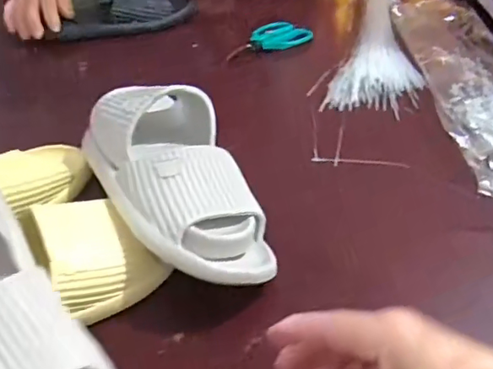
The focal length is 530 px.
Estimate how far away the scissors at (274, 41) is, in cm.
79.2
